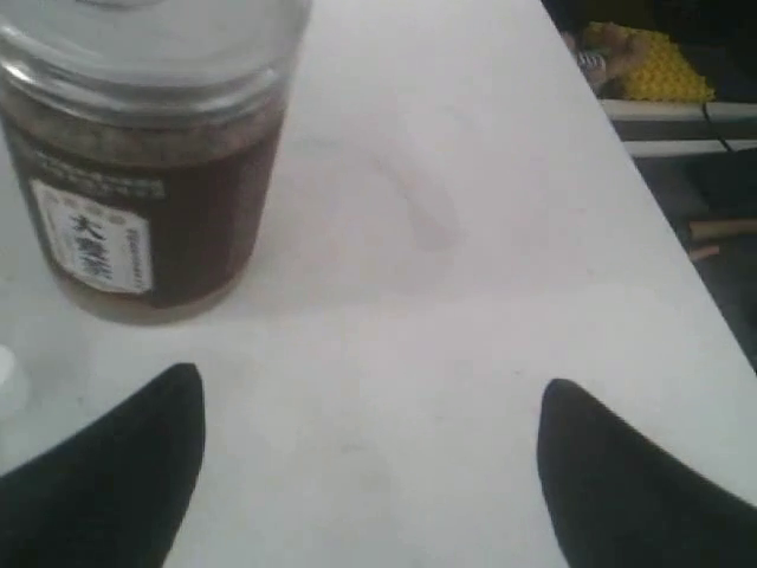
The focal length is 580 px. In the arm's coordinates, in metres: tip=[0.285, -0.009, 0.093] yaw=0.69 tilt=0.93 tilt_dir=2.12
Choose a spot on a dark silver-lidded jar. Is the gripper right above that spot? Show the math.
Dark silver-lidded jar: pixel (148, 166)
Where the gripper would land: (317, 496)
Gap right in the picture ≈ -0.055 m
Gap up in the picture ≈ 0.053 m
Picture right, in the arm's axes = (cos(yaw), sin(yaw)) = (cos(0.69), sin(0.69)) = (0.771, 0.637)
Picture up, in the arm's axes = (-sin(yaw), cos(yaw)) = (-0.637, 0.771)
Move = gap right × picture right + gap up × picture up = -0.055 × (0.771, 0.637) + 0.053 × (-0.637, 0.771) = (-0.076, 0.006) m
Target = tip + move = (0.285, -0.009) + (-0.076, 0.006) = (0.209, -0.003) m
Length of the move = √((-0.076)² + 0.006²) = 0.076 m
Lined up (within 0.02 m)? 0.076 ≥ 0.02, so no
